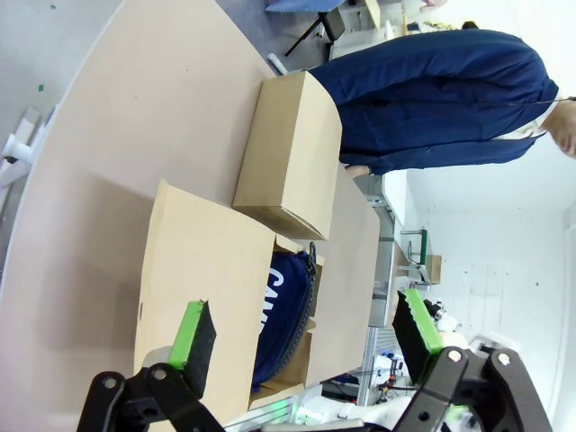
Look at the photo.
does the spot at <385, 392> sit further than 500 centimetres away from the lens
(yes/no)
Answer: No
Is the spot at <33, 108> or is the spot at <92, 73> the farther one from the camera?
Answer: The spot at <33, 108> is more distant.
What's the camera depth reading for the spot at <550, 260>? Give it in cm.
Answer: Depth: 279.9 centimetres.
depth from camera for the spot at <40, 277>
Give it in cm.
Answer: It's roughly 23.5 centimetres from the lens.
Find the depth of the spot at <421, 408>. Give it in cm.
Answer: It's 7.0 centimetres away.
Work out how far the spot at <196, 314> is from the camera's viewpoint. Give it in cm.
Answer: Estimated at 12.5 centimetres.
